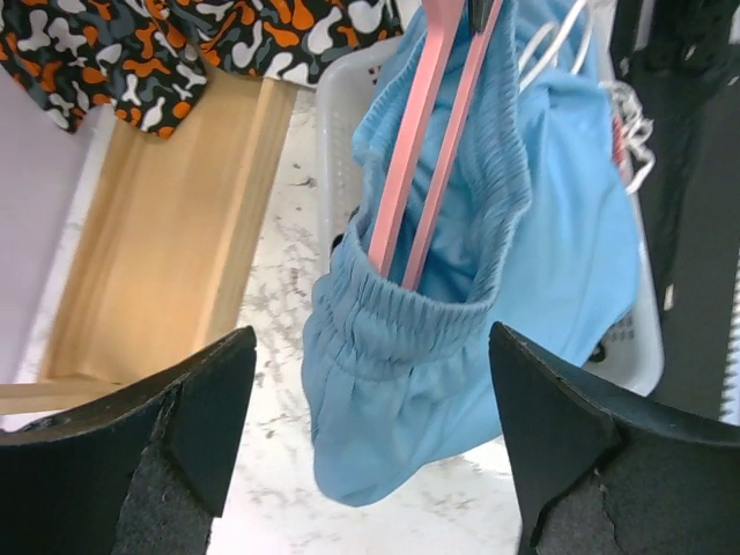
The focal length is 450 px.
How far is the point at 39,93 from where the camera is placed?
608 mm

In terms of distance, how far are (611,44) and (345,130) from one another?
302mm

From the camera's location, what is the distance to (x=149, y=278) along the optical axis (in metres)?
0.601

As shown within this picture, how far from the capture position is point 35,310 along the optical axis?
66.2 centimetres

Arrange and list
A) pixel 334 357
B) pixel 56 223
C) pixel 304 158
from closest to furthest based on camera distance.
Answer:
pixel 334 357 → pixel 304 158 → pixel 56 223

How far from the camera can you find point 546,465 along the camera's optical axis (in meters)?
0.099

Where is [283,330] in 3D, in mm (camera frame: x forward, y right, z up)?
(534, -109, -60)

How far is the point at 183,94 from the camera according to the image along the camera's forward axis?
2.018ft

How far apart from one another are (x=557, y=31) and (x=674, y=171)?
0.223m

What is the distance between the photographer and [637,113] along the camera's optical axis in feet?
1.160

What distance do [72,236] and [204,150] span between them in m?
0.252

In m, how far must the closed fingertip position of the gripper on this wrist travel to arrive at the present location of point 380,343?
0.031

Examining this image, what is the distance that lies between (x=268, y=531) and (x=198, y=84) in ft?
1.875

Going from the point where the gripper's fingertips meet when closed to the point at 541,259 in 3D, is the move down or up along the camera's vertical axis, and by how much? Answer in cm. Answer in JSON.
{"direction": "up", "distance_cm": 3.2}

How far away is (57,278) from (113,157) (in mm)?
207

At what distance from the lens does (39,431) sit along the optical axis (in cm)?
6.8

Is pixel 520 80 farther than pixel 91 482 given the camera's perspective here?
Yes

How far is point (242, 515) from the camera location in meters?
0.509

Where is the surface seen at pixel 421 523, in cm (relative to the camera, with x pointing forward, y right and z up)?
(45.1, 4.5, -24.4)

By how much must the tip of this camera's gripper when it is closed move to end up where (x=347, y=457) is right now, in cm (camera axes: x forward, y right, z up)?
(5.1, -1.1, -6.0)

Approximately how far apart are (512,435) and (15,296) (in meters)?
0.753

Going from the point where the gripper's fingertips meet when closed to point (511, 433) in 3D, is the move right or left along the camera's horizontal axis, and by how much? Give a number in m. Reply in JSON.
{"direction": "right", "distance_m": 0.039}

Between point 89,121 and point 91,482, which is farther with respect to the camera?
point 89,121

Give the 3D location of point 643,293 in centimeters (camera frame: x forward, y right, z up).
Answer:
(33.8, 20.0, -1.0)

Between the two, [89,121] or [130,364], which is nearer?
[130,364]

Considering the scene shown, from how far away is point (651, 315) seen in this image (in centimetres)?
33.5

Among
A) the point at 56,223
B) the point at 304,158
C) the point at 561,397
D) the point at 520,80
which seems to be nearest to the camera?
the point at 561,397
